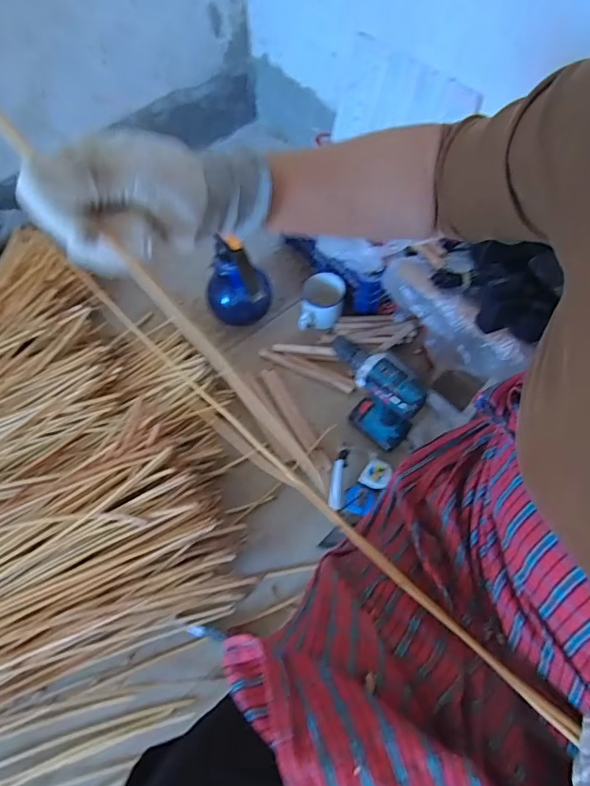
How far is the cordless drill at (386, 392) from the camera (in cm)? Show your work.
Edges: (332, 340), (416, 414)
Actual size: about 20.5 cm
Size in pixels = sqrt((416 - 332)^2 + (414 - 340)^2) = 112 px
Focal length: about 470 px
Depth = focal length * actual size / size in pixels = 470 * 20.5 / 112 = 86.0 cm
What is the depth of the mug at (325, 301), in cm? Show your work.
Edges: (322, 272), (322, 331)
Actual size: about 12.8 cm
Size in pixels = 331 - 272 = 59 px
Depth = focal length * actual size / size in pixels = 470 * 12.8 / 59 = 102.0 cm
